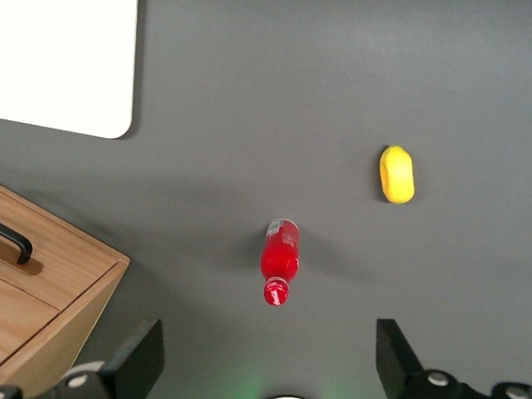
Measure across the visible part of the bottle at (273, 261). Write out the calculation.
Actual size ≈ 5.0 cm
Edge pixels: (260, 261), (298, 262)
Size in the image = √((298 - 260)² + (262 - 261)²) = 38 px
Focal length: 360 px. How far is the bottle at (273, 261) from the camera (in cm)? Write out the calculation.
Depth = focal length · actual size / size in the image = 360 · 5.0 / 38 = 47.4 cm
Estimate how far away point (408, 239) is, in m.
0.591
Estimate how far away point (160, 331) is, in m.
0.148
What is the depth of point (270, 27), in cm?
50.0
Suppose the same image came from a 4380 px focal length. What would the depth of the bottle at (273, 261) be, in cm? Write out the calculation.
Depth = focal length · actual size / size in the image = 4380 · 5.0 / 38 = 576.3 cm
